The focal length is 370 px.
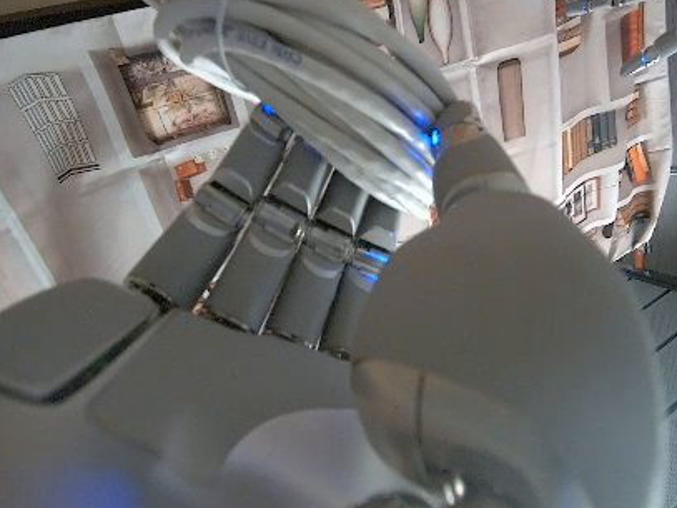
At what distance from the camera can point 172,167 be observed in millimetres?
597

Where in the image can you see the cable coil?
(291, 39)

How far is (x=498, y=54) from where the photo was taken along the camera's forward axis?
764 millimetres

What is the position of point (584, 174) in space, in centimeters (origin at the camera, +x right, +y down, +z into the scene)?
(65.6, -19.7, 95.4)

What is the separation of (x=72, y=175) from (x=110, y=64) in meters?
0.16

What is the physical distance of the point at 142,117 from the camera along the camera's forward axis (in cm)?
56.6

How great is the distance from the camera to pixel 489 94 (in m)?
0.79

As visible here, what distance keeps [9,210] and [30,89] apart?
0.16m

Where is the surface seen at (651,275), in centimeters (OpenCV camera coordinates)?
(172.1, 10.9, 197.2)

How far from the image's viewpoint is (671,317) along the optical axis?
173.3cm

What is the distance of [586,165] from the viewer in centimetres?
95.1

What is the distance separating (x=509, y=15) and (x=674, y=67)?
4.741 ft

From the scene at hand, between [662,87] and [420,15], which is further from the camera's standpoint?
[662,87]

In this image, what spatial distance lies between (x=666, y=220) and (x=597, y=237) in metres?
1.20

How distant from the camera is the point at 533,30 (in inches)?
29.72

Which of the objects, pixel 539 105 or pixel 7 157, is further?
pixel 539 105

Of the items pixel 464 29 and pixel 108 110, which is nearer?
pixel 108 110

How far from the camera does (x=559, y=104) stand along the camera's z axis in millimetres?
817
